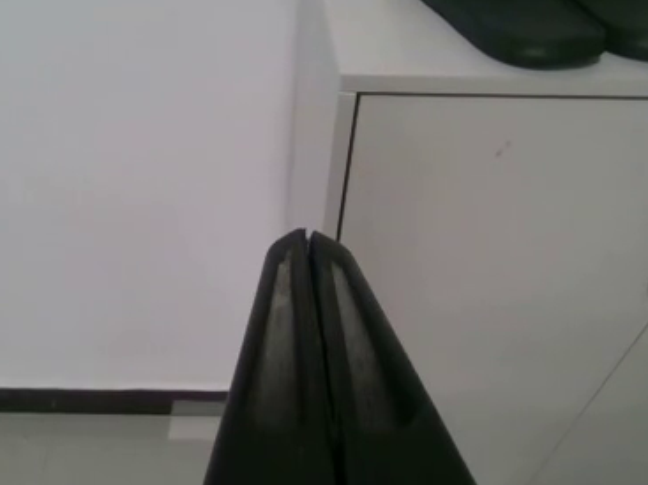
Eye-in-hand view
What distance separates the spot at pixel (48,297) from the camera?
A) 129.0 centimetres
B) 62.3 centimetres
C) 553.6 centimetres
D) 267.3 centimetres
B) 62.3 centimetres
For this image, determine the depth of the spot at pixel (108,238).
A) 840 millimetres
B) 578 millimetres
B) 578 millimetres
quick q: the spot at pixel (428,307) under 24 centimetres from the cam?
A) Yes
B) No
B) No
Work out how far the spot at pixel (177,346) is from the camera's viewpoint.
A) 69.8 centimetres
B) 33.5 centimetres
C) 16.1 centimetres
A) 69.8 centimetres
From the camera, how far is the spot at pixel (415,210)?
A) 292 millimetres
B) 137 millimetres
A) 292 millimetres
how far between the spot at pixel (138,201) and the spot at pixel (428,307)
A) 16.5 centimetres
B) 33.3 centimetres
B) 33.3 centimetres
